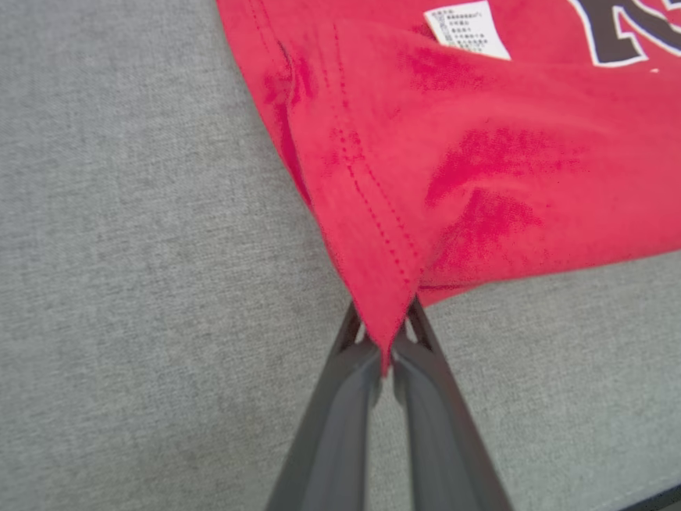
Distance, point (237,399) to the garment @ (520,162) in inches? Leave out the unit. 5.1
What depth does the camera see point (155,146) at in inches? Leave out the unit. 5.6
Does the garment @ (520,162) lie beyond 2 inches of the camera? Yes.
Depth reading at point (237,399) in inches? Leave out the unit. 5.2
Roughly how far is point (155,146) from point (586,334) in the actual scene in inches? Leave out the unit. 6.8
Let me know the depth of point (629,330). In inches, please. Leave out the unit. 5.5
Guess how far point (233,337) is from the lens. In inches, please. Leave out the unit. 5.3
